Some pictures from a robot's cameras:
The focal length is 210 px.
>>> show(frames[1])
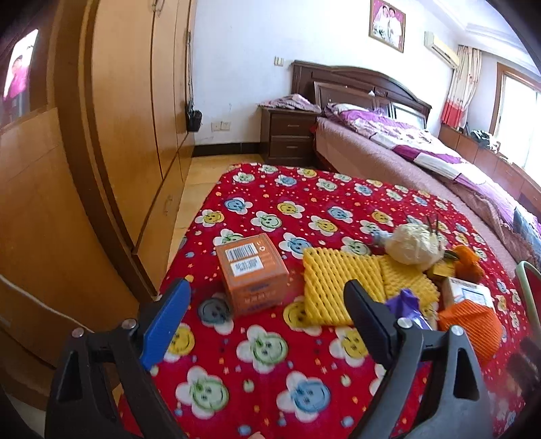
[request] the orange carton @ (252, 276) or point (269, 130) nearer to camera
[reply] the orange carton @ (252, 276)
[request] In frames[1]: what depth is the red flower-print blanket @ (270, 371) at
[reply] about 12.6 centimetres
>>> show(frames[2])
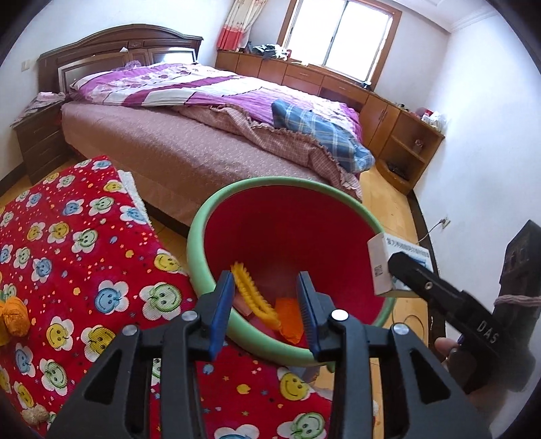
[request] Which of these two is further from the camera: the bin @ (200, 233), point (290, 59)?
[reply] point (290, 59)
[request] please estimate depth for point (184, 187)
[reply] about 62.0 centimetres
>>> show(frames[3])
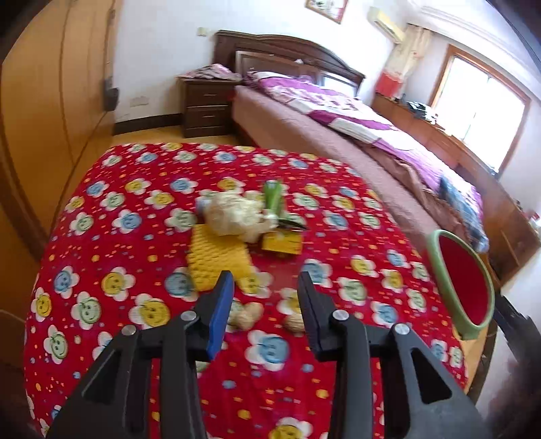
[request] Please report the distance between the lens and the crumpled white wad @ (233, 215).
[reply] about 19.8 centimetres
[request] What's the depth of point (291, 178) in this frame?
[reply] about 36.6 centimetres
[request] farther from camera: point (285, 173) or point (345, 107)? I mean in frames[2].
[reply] point (345, 107)
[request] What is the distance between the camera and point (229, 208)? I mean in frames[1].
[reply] about 28.3 centimetres
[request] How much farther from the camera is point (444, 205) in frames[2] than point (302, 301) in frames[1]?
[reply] 97.9 centimetres
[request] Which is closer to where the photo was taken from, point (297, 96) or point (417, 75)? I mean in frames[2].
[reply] point (297, 96)
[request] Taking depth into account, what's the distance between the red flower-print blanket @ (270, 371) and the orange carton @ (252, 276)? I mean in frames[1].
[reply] about 7.6 centimetres
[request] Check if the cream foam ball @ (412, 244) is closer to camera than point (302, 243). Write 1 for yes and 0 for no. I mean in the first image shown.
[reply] 1
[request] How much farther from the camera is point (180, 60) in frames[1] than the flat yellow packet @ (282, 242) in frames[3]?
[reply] 63.8 centimetres
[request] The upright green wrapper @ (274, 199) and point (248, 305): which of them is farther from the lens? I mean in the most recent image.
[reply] the upright green wrapper @ (274, 199)
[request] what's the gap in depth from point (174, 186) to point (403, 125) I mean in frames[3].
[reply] about 209.4 centimetres
